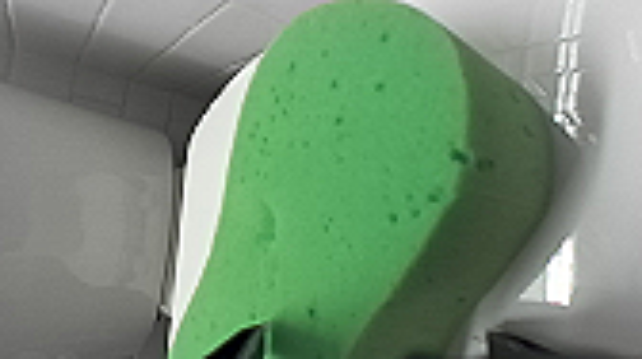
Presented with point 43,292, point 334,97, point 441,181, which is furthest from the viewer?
point 43,292

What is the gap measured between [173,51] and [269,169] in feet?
1.205

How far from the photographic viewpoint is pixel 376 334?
97 millimetres

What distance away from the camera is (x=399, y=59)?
0.095m

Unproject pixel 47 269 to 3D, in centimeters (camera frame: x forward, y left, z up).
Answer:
(38.1, 30.4, -10.0)

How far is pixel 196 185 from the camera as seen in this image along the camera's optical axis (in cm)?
34.1

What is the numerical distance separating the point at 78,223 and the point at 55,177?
0.193ft

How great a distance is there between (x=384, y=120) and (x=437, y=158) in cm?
2.1

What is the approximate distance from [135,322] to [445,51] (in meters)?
0.509

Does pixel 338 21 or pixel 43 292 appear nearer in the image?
pixel 338 21

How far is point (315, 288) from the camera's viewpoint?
0.108 metres

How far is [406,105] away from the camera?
9.1 cm

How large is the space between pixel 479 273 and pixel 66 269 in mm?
453

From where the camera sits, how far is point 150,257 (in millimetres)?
440

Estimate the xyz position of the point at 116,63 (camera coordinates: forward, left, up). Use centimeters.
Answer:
(48.7, 28.7, 17.6)

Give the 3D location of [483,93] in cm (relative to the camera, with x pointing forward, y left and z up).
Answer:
(8.5, -4.4, 2.3)

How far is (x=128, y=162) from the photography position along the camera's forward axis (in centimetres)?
43.1

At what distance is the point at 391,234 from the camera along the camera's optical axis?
0.090 m

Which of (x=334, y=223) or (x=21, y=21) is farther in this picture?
(x=21, y=21)

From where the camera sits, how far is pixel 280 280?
121 millimetres

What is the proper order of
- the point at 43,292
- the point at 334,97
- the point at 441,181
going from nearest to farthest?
the point at 441,181
the point at 334,97
the point at 43,292

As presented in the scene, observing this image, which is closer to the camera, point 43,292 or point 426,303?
point 426,303
